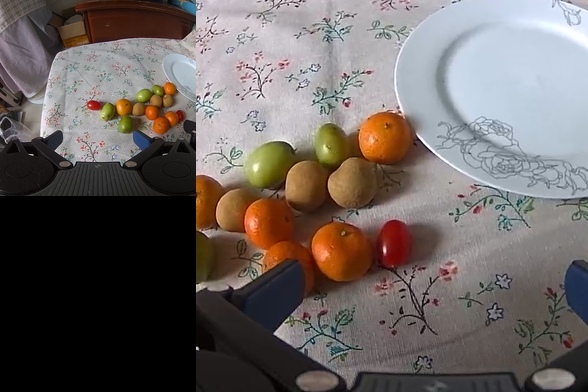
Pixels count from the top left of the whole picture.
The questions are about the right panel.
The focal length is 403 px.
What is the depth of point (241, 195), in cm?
22.1
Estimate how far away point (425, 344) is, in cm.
19.3
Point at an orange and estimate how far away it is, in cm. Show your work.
Location: (385, 137)
Edge pixels: (358, 138), (415, 138)
Span in pixels = 415 − 358 = 57 px
Real span ≈ 3.5 cm
Depth = focal length × real span / span in pixels = 403 × 3.5 / 57 = 24.7 cm
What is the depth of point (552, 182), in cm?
23.2
